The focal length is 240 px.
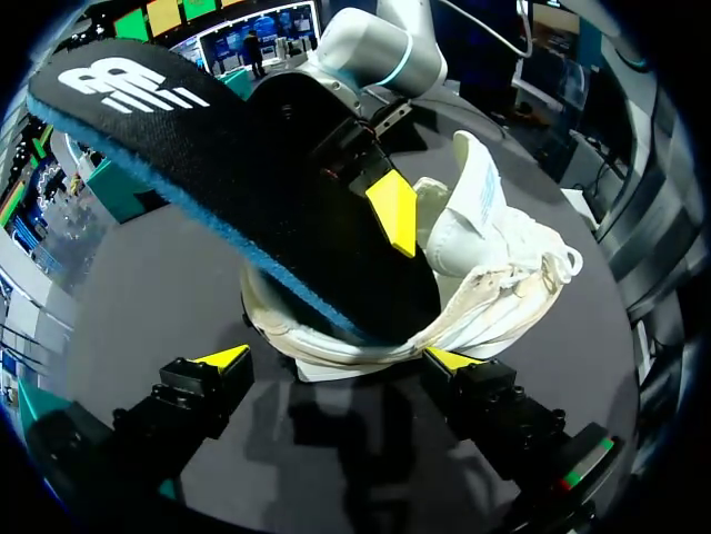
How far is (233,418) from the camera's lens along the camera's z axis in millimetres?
157

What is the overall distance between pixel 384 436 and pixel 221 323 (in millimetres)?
183

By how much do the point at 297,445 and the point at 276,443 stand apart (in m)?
0.018

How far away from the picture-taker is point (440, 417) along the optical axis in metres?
0.148

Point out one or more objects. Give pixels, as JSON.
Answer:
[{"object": "tongue", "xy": [480, 189]}]

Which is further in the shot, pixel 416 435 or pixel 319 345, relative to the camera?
pixel 416 435

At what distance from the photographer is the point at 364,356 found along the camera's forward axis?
11.5 centimetres

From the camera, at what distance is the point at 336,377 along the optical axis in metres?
0.164

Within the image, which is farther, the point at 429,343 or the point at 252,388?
the point at 252,388

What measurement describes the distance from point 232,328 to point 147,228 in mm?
298

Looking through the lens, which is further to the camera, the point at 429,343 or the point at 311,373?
the point at 311,373

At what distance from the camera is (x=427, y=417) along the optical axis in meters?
0.150

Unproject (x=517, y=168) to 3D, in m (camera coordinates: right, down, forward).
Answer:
(0.302, -0.170, 0.308)

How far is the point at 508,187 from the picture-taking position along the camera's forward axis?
28.1 cm

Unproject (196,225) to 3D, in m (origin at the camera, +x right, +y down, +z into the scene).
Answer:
(-0.219, -0.058, 0.290)

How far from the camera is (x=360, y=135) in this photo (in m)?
0.139

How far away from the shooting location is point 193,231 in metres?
0.283

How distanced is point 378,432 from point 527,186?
1.301ft
